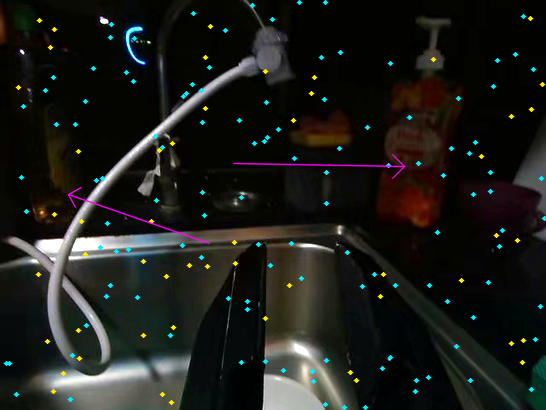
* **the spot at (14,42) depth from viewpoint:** 40 centimeters.
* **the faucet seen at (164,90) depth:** 46 centimeters.
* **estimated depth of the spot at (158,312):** 48 centimeters.
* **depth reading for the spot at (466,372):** 28 centimeters.
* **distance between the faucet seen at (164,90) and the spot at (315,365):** 44 centimeters.
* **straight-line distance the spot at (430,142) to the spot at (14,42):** 53 centimeters.
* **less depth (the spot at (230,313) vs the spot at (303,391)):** The spot at (230,313).
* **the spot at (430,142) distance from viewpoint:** 45 centimeters.
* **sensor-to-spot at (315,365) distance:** 49 centimeters.
